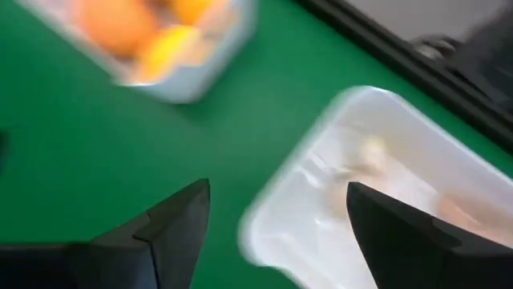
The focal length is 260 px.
[request] Guess how far the orange fruit seen at (116,22) is from the lens. [centimeters]
[reply] Close to 21.3 centimetres.
[request] how do i move the hand so it points straight at the orange fruit seen at (116,22), left/right and up/down
[centimeters]
[reply] That's 12.8 centimetres left and 7.6 centimetres up.
